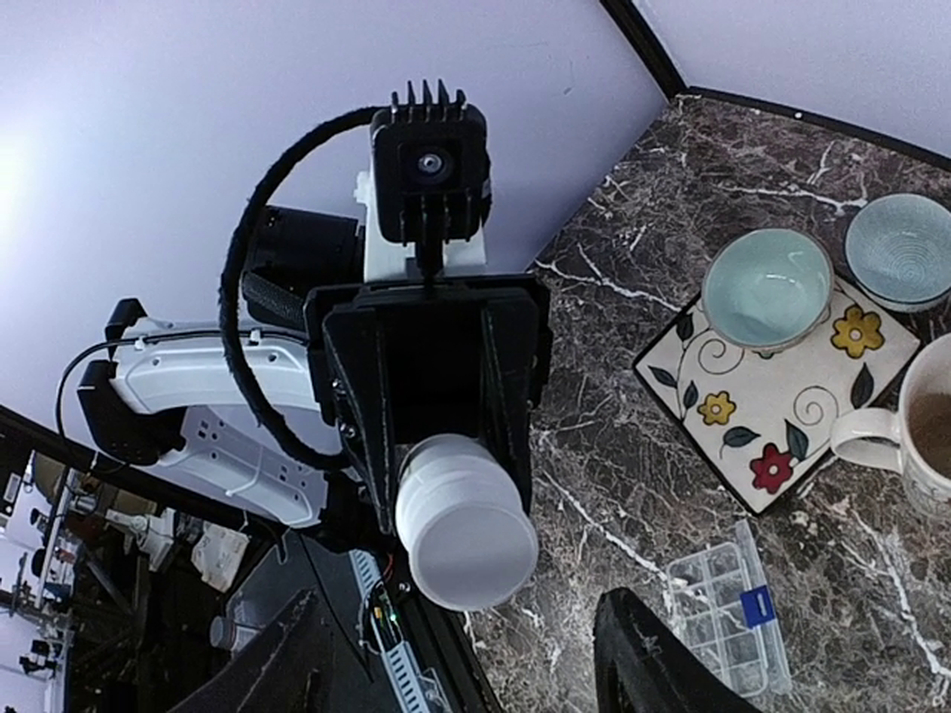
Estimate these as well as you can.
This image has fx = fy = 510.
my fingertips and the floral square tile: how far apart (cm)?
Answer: 39.1
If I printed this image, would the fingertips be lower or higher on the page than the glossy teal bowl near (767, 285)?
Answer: lower
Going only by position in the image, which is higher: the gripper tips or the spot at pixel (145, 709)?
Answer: the gripper tips
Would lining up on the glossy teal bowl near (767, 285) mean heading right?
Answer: yes
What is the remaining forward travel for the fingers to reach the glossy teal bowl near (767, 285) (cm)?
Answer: 32.6
